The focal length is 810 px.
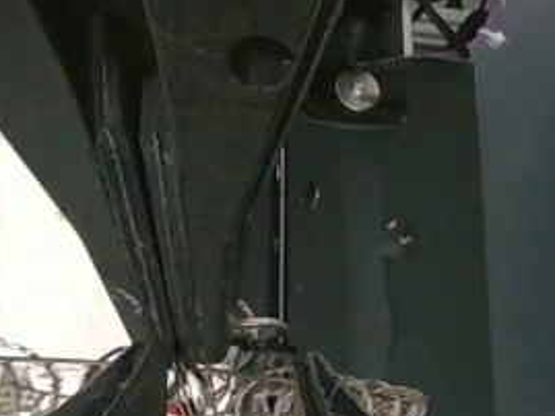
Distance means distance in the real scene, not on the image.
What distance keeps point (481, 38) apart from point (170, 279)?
1.663 feet

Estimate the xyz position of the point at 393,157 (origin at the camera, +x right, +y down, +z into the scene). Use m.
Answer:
(0.076, -0.032, 0.543)

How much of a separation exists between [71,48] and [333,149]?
44.6 cm

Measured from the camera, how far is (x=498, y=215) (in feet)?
1.797

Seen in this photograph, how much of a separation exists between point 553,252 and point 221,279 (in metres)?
0.464

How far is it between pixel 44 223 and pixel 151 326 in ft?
1.176

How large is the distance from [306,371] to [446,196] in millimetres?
428

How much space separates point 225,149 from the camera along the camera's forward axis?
0.335ft

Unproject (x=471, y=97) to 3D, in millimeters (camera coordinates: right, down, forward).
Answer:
(133, -75, 571)

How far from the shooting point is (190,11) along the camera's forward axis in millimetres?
80

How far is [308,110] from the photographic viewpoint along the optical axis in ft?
1.768

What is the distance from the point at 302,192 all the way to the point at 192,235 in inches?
16.04

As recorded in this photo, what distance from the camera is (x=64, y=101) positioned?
9.9 centimetres

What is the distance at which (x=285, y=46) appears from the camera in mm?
86

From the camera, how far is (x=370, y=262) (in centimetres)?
51.5

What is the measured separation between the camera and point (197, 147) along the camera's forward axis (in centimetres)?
10.2

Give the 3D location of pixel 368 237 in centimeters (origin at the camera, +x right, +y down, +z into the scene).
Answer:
(5.7, 2.0, 52.0)

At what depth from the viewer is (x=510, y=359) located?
0.514 meters
